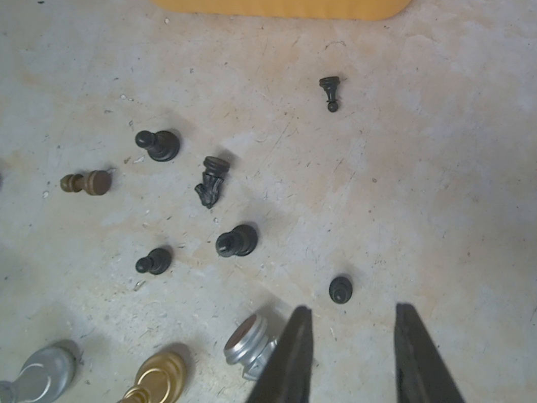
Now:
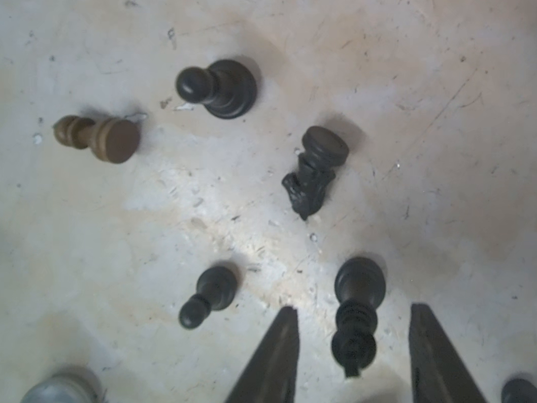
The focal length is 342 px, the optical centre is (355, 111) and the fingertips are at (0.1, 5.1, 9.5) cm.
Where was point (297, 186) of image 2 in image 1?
[203, 189]
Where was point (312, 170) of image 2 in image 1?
[210, 177]
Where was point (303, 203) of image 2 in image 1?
[207, 198]
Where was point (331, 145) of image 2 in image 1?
[220, 162]
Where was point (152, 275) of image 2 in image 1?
[116, 265]
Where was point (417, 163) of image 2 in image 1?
[269, 168]
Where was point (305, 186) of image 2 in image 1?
[207, 187]
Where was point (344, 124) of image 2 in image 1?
[228, 155]
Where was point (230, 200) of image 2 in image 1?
[166, 208]
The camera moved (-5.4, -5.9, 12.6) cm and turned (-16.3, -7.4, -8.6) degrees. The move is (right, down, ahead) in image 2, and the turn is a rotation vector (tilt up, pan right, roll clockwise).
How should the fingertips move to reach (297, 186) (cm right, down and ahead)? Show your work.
Match in image 1: (203, 189)
Lens distortion: small
Without the rotation = (203, 189) rotated by (16.3, 7.4, 8.6) degrees = (253, 70)
Parallax in y = 70 - 186 = -116 px
Pixels from centre = 70 - 111 = -41 px
Depth = (focal length × move down - pixels from centre × move ahead) / parallax = (342 × (-5.9) - (-41) × 12.6) / (-116) = (-2017.8 - (-516.6)) / (-116) = -1501.2 / (-116) = 12.9 cm
Right of the camera ≈ -2.2 cm
Down from the camera ≈ 2.6 cm
From the fingertips = (right, down, depth) - fingertips = (-2.2, 2.6, 12.9) - (0.1, 5.1, 9.5) = (-2.3, -2.5, 3.4) cm
If I closed now, would that point be between the fingertips? no
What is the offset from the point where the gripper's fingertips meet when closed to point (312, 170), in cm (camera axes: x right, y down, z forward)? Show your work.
Match in image 1: (210, 177)
Lens distortion: small
Without the rotation = (210, 177) rotated by (16.3, 7.4, 8.6) degrees = (260, 60)
Parallax in y = 60 - 170 = -110 px
Pixels from centre = 60 - 111 = -51 px
Depth = (focal length × move down - pixels from centre × move ahead) / parallax = (342 × (-5.9) - (-51) × 12.6) / (-110) = (-2017.8 - (-642.6)) / (-110) = -1375.2 / (-110) = 12.5 cm
Right of the camera ≈ -1.6 cm
Down from the camera ≈ 2.0 cm
From the fingertips = (right, down, depth) - fingertips = (-1.6, 2.0, 12.5) - (0.1, 5.1, 9.5) = (-1.7, -3.1, 3.0) cm
If I closed now, would that point be between the fingertips? no
